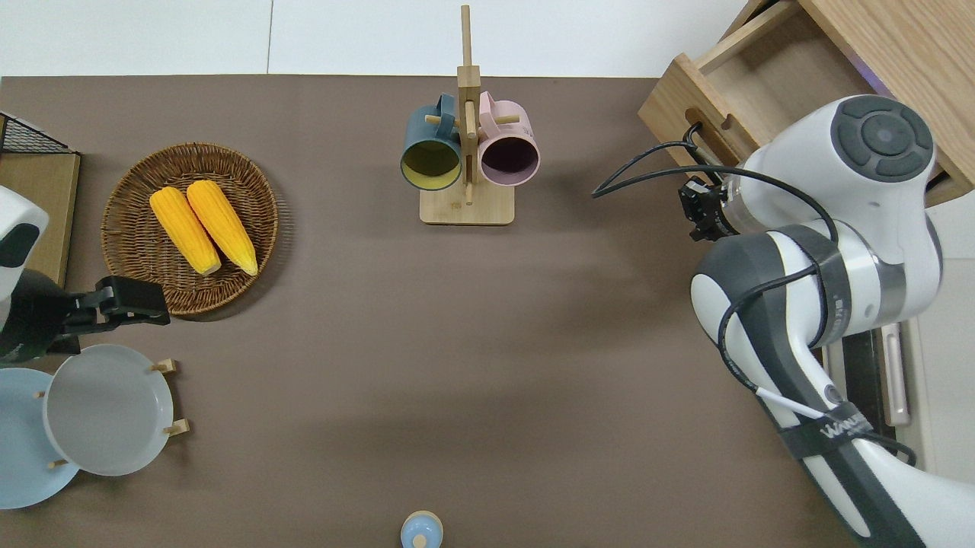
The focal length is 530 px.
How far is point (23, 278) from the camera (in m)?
0.38
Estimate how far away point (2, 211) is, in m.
0.34
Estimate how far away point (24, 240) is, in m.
0.35
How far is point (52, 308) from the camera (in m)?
0.40
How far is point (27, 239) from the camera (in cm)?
35.1
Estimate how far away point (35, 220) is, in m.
0.35
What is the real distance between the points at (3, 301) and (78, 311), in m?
0.07
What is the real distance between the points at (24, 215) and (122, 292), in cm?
10.2
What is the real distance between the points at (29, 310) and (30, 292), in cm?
1.3
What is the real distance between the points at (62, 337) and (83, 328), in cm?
1.5
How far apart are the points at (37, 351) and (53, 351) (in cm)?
11.2
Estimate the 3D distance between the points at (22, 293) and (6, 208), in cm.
6.5
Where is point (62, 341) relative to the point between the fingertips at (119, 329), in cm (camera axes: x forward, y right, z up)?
-1.9, -4.0, -1.0
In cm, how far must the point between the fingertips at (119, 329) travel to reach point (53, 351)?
5.3
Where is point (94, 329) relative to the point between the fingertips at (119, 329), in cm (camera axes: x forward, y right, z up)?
-7.4, 3.1, 0.7
